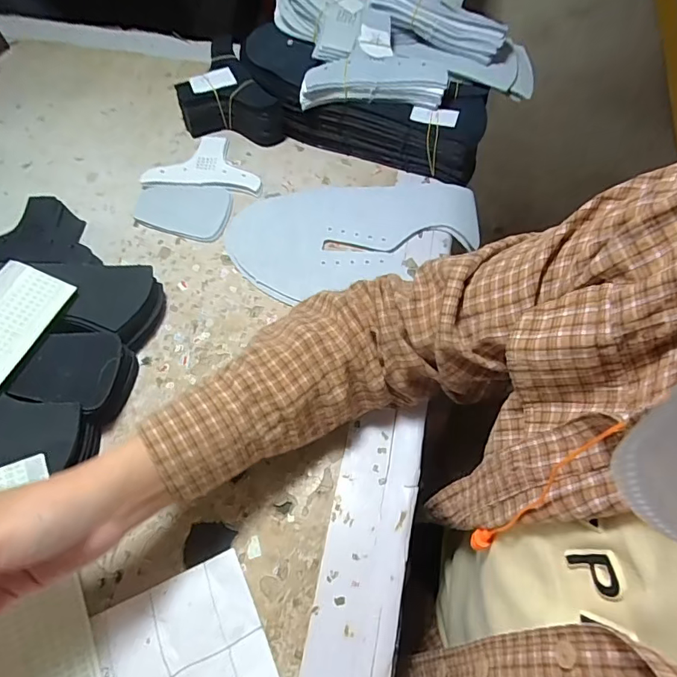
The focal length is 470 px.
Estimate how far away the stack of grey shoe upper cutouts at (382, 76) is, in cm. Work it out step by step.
Edge pixels: (302, 81), (448, 80)
Actual size ≈ 14.9 cm
Size in the image = √((448 - 302)² + (81 - 80)²) = 146 px
Depth = focal length × actual size / size in the image = 470 × 14.9 / 146 = 48.0 cm
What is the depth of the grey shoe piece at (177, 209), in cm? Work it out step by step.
Edge pixels: (138, 197), (229, 218)
Actual size ≈ 9.7 cm
Size in the image = √((229 - 138)² + (218 - 197)²) = 93 px
Depth = focal length × actual size / size in the image = 470 × 9.7 / 93 = 49.0 cm
